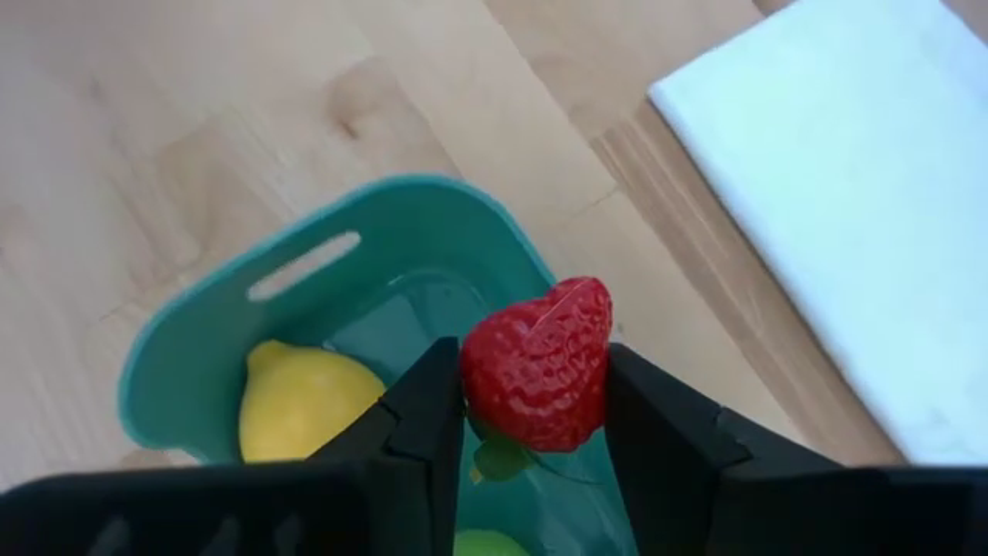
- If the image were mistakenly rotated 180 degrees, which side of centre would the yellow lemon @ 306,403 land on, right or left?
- Right.
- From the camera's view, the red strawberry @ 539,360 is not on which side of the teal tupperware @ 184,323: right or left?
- Left.
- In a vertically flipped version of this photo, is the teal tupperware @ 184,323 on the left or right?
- Left.
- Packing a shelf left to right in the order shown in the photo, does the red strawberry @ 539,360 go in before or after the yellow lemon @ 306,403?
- After.
